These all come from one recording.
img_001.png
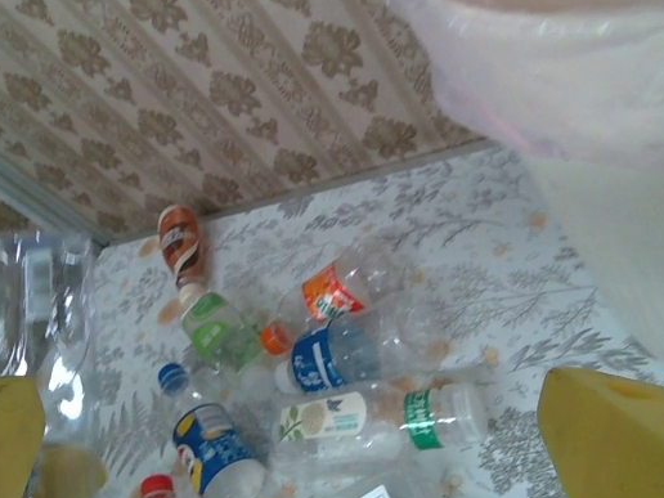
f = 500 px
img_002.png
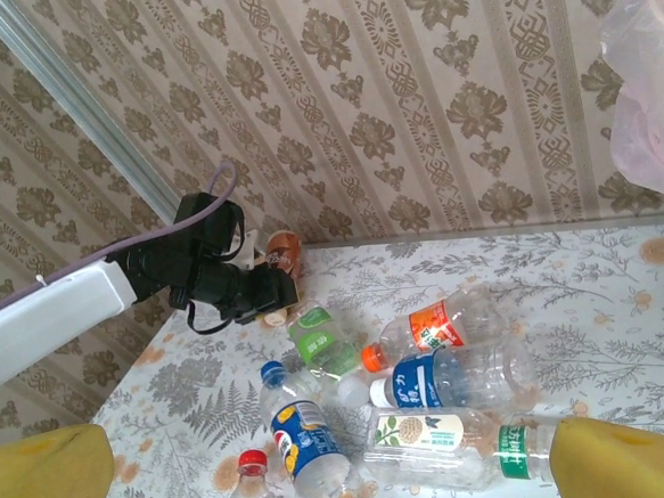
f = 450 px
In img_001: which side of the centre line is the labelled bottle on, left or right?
Left
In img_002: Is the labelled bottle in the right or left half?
Right
